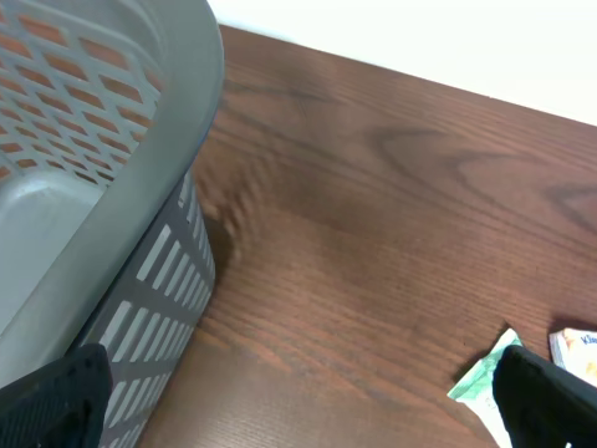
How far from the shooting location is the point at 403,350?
1.191 ft

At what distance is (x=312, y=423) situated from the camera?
1.123ft

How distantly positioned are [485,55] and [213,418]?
0.43 metres

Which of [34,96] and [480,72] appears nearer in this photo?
[34,96]

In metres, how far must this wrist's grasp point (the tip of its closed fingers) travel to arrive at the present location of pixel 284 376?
0.28

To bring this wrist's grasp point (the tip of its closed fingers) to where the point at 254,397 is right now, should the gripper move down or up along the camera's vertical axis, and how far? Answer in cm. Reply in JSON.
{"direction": "down", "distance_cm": 11.7}

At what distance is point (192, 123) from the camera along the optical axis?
0.441 ft

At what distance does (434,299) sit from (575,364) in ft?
0.40

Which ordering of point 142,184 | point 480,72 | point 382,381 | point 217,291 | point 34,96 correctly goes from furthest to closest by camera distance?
point 480,72 > point 217,291 > point 382,381 > point 34,96 > point 142,184

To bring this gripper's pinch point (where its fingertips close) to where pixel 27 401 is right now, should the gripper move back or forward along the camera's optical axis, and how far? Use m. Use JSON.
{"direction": "back", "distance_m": 0.024}

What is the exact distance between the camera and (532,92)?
0.43m

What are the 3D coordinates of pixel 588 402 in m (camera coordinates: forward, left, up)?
(0.067, -0.049, -0.030)

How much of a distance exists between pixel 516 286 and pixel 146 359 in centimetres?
33.2

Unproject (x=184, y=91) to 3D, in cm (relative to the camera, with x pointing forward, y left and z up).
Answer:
(13.8, 3.9, 4.5)

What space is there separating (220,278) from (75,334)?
27.1 cm

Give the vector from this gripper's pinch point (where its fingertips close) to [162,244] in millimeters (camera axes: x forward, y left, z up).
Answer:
(99, 65, 24)

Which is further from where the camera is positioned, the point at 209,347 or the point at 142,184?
the point at 209,347

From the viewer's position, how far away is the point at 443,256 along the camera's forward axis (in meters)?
0.39

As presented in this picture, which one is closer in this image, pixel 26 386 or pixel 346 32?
pixel 26 386

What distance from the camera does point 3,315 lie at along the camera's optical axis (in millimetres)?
348

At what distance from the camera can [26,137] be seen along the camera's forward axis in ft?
1.11

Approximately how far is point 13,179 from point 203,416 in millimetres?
278

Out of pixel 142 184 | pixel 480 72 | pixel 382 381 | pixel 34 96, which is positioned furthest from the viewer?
pixel 480 72

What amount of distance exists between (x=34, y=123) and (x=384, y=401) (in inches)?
14.52

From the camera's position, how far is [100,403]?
98mm

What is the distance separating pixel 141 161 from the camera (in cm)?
13.2

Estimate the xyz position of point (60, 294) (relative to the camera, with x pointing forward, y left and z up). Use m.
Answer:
(0.117, 0.069, -0.020)
